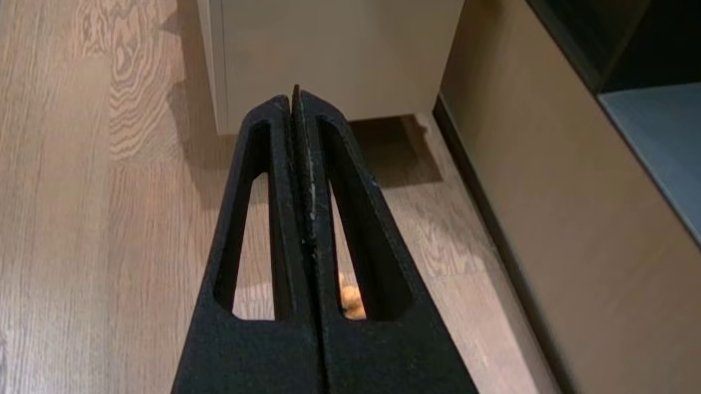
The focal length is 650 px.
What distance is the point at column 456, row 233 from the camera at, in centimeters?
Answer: Depth: 112.2 centimeters.
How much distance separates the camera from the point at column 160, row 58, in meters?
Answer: Its depth is about 1.297 meters.
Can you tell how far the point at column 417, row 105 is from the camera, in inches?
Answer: The camera is 43.8 inches from the point at column 417, row 105.
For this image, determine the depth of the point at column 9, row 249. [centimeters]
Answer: 98.4 centimeters or so.
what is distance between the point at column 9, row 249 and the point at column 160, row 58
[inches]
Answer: I get 20.4 inches.
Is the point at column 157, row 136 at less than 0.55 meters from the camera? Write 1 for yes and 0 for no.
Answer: 0
